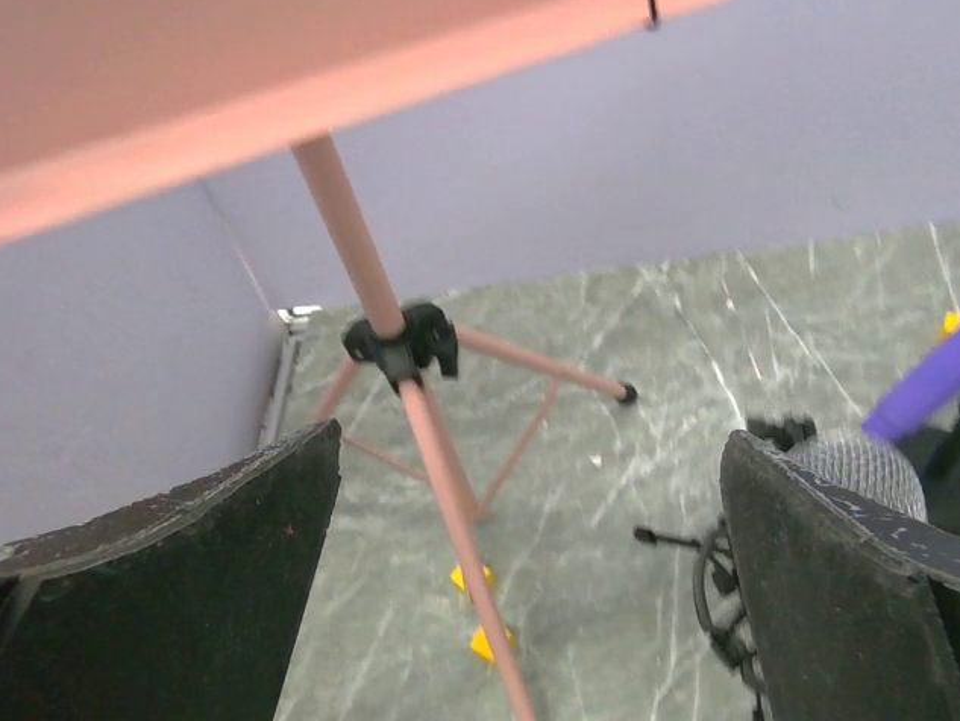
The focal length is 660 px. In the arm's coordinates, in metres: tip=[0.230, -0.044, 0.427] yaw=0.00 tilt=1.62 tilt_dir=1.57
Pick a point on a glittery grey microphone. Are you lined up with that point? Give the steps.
Glittery grey microphone: pixel (850, 459)
Spot straight below the gripper: below the picture
Gap right in the picture ~ 0.104 m
Gap up in the picture ~ 0.044 m
Picture right, in the arm's axes = (cos(yaw), sin(yaw)) = (cos(0.00), sin(0.00)) = (1.000, 0.000)
Picture up, in the arm's axes = (-sin(yaw), cos(yaw)) = (0.000, 1.000)
Move = gap right * picture right + gap up * picture up = 0.104 * (1.000, 0.000) + 0.044 * (0.000, 1.000) = (0.104, 0.044) m
New position = tip + move = (0.230, -0.044) + (0.104, 0.044) = (0.334, 0.000) m
Distance to move = sqrt(0.104**2 + 0.044**2) = 0.113 m
Lined up (within 0.02 m)? 0.113 >= 0.02, so no
